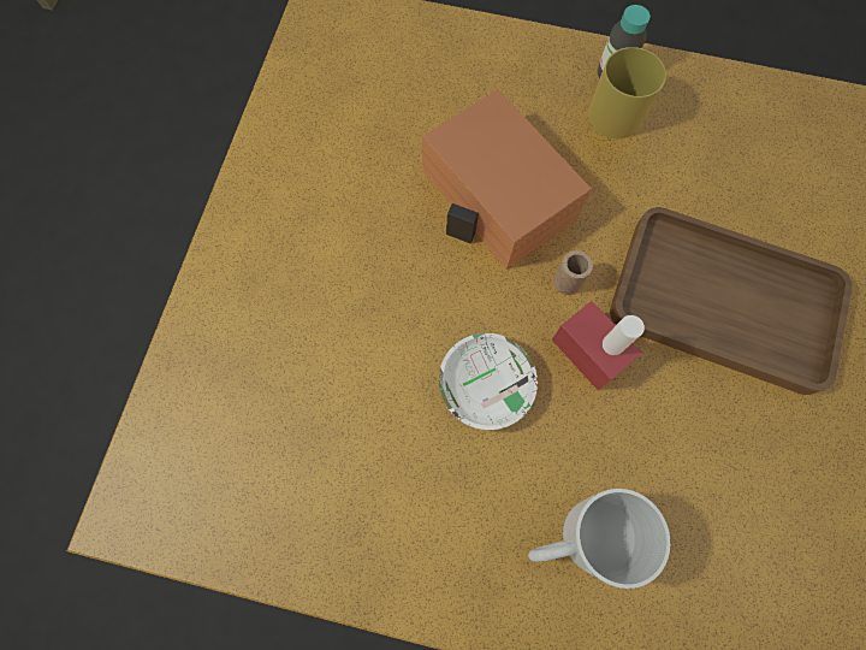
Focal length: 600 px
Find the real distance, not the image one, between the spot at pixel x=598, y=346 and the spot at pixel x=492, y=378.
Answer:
11.7 cm
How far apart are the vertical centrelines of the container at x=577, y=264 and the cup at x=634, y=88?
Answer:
24.1 cm
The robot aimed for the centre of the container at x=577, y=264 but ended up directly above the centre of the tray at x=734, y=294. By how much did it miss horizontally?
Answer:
18.0 cm
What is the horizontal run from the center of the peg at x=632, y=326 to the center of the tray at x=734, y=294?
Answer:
16.4 cm
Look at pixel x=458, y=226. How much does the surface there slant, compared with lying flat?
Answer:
90°
